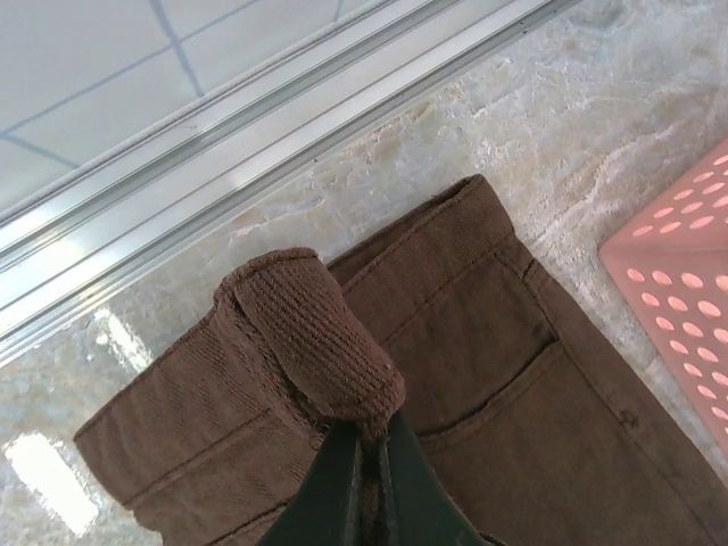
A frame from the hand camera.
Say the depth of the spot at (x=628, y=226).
about 227 millimetres
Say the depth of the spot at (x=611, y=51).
about 231 millimetres
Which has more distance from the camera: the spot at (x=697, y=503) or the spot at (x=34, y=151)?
the spot at (x=697, y=503)
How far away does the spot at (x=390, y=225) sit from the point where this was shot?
about 206 millimetres
